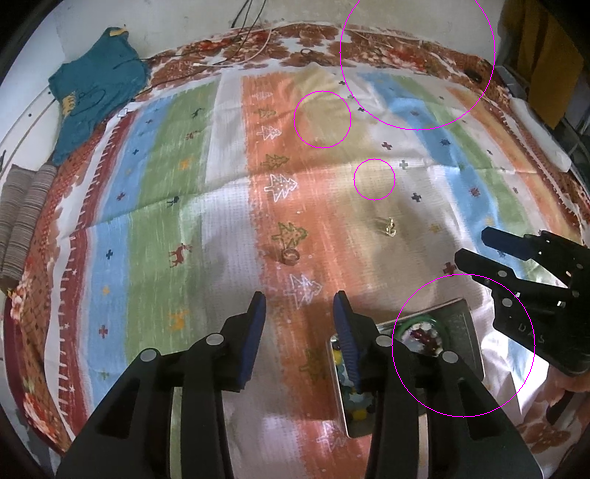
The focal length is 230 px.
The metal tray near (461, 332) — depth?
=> Roughly 0.170 meters.
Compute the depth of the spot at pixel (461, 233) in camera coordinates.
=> Roughly 0.272 meters.
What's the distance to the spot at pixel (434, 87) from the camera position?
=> Roughly 0.496 meters.
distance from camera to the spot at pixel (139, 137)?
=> Roughly 0.361 meters.
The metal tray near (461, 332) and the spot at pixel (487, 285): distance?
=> Roughly 0.088 meters.
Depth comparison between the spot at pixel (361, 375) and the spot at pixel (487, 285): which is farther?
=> The spot at pixel (487, 285).
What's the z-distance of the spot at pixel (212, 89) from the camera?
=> Roughly 0.423 meters.
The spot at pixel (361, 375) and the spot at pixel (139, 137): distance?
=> Roughly 0.544 meters.
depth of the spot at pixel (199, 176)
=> Roughly 0.303 meters.
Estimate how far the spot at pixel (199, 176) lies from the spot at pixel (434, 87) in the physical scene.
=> Roughly 0.728 meters.
